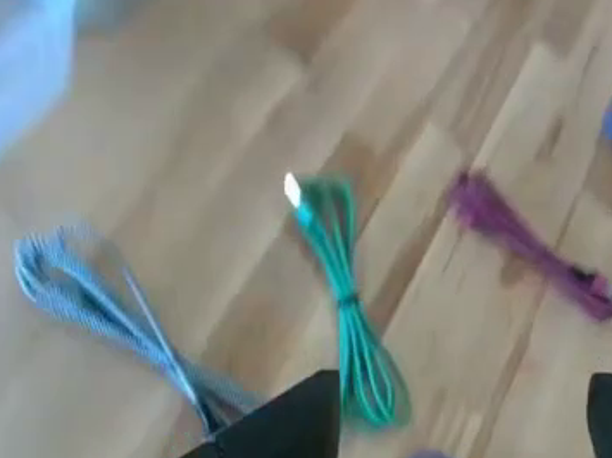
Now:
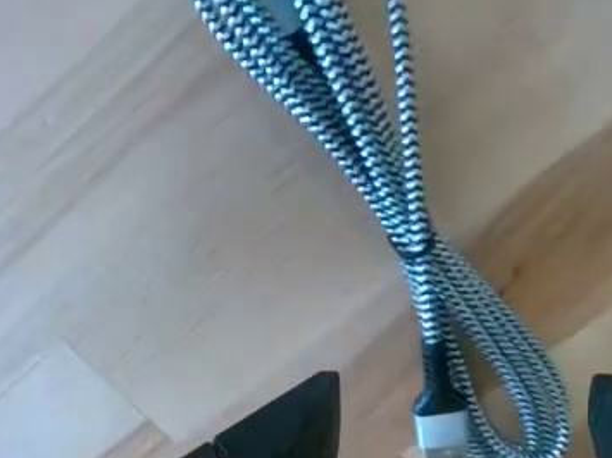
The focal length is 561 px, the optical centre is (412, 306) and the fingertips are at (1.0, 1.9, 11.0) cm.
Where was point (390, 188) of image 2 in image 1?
[150, 337]
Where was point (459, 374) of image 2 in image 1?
[219, 414]
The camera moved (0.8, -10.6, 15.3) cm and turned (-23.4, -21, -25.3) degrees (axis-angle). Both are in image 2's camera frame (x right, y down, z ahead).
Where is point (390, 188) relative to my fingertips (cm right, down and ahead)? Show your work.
Match in image 1: (150, 337)
Lens distortion: small
Corrected for the turn = (150, 337) rotated by (23.4, 21, 25.3) degrees = (419, 39)
Disparity in y = 39 − 188 = -149 px
Pixels from centre = 39 − 306 = -267 px
Depth = (focal length × move down − pixels from centre × move ahead) ÷ disparity = (561 × (-10.6) − (-267) × 15.3) ÷ (-149) = (-5946.6 − (-4085.1)) ÷ (-149) = -1861.5 ÷ (-149) = 12.5 cm
Right of the camera = (x − centre x) × depth ÷ focal length = (390 − 412) × 12.5 ÷ 561 = -0.5 cm
Down from the camera = (y − centre y) × depth ÷ focal length = (188 − 306) × 12.5 ÷ 561 = -2.6 cm
From the fingertips = (right, down, depth) − fingertips = (-0.5, -2.6, 12.5) − (1.0, 1.9, 11.0) = (-1.5, -4.5, 1.5) cm
Is that point where the fingertips would close? no
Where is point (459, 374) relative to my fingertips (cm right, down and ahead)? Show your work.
Match in image 1: (219, 414)
Lens distortion: small
Corrected for the turn = (219, 414) rotated by (23.4, 21, 25.3) degrees = (450, 141)
Disparity in y = 141 − 374 = -233 px
Pixels from centre = 141 − 306 = -165 px
Depth = (focal length × move down − pixels from centre × move ahead) ÷ disparity = (561 × (-10.6) − (-165) × 15.3) ÷ (-233) = (-5946.6 − (-2524.5)) ÷ (-233) = -3422.1 ÷ (-233) = 14.7 cm
Right of the camera = (x − centre x) × depth ÷ focal length = (459 − 412) × 14.7 ÷ 561 = 1.2 cm
Down from the camera = (y − centre y) × depth ÷ focal length = (374 − 306) × 14.7 ÷ 561 = 1.8 cm
From the fingertips = (right, down, depth) − fingertips = (1.2, 1.8, 14.7) − (1.0, 1.9, 11.0) = (0.2, -0.1, 3.7) cm
Is that point where the fingertips would close? no
